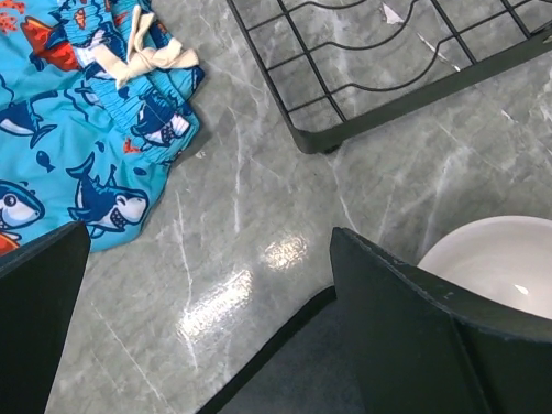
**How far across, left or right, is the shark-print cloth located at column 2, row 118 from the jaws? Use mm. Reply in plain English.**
The off-center distance of the shark-print cloth located at column 2, row 118 from the gripper centerline is 167 millimetres left.

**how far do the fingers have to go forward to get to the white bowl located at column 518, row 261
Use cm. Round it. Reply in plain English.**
Measured along the approach axis, the fingertips are short of the white bowl located at column 518, row 261 by 5 centimetres.

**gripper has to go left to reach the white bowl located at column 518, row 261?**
No

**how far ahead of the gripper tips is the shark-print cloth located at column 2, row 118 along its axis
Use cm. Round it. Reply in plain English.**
Counting only the direction the gripper points, the shark-print cloth located at column 2, row 118 is ahead of the jaw tips by 16 centimetres.

